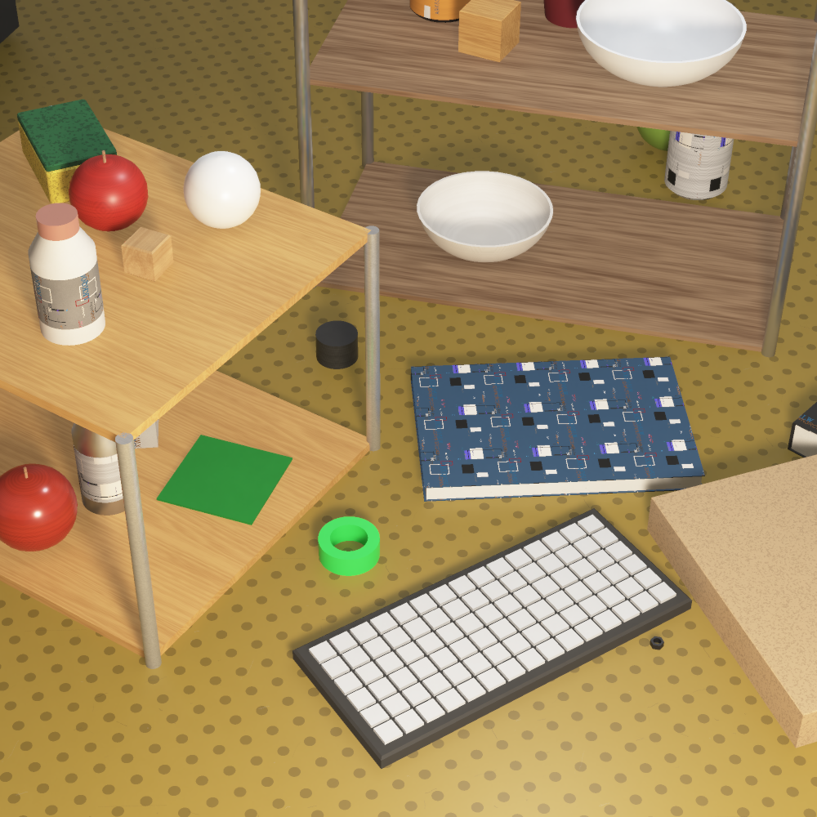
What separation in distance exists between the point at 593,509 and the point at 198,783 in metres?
0.423

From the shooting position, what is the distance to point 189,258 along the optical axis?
4.620 ft

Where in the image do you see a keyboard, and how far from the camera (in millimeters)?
(488, 635), 1395 millimeters

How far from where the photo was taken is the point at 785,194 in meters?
1.848

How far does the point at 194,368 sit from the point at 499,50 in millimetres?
520

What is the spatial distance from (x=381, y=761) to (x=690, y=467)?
41.9 cm

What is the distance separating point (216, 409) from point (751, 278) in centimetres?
56.7

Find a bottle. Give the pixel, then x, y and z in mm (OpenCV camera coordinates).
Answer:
(65, 278), at (-250, -95, 1282)

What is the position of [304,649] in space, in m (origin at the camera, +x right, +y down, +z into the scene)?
(-0.082, 0.190, 1.387)

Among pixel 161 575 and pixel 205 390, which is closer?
pixel 161 575

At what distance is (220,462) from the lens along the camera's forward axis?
61.39 inches

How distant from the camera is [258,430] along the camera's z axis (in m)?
1.596

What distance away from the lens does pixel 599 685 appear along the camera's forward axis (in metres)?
1.379

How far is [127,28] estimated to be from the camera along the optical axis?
2193 mm

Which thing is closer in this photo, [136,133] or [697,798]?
[697,798]

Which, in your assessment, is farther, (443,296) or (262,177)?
(262,177)

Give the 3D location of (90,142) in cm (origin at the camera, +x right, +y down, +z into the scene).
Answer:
(-26.6, -22.2, 146.7)

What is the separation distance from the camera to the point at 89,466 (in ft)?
4.840

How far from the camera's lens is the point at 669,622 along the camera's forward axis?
1.430 metres
